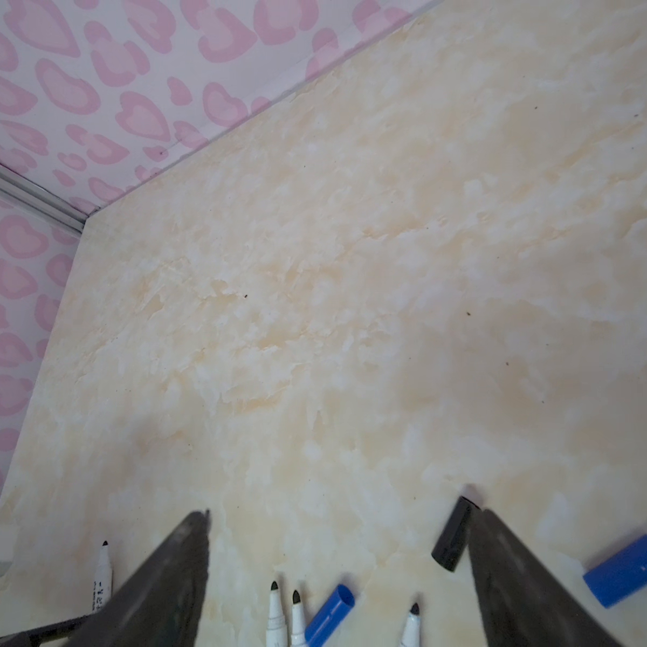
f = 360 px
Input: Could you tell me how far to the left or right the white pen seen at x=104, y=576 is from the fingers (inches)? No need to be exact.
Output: 8 inches to the left
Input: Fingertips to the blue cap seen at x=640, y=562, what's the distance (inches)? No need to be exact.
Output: 6 inches
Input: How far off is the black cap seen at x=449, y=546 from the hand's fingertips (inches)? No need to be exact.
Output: 5 inches
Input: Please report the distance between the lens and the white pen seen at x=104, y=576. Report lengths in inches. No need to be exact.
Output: 13 inches
